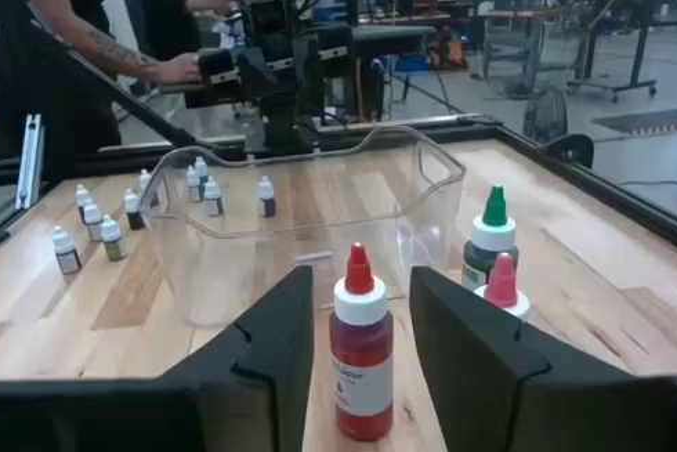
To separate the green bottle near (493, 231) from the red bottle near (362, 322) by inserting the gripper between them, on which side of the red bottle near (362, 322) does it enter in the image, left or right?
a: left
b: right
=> b
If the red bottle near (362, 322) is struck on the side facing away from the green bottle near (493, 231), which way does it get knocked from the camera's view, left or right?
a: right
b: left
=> a
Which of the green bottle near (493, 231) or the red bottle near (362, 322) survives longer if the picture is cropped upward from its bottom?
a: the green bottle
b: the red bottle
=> a
